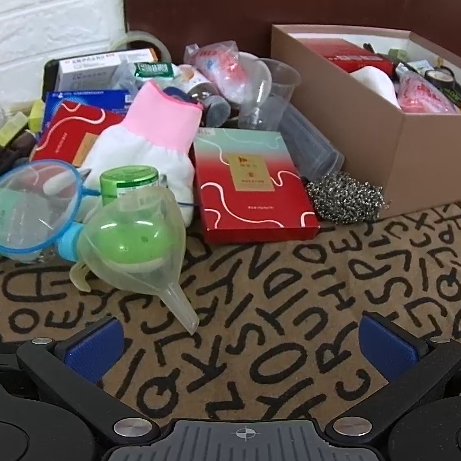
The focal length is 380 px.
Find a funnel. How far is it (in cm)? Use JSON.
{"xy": [132, 243], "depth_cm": 25.1}
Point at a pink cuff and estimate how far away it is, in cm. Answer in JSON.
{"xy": [165, 121], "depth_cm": 33.9}
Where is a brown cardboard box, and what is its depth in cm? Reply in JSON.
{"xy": [426, 159], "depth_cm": 31.5}
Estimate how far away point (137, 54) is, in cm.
38.1
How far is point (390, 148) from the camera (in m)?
0.304
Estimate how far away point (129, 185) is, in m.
0.252
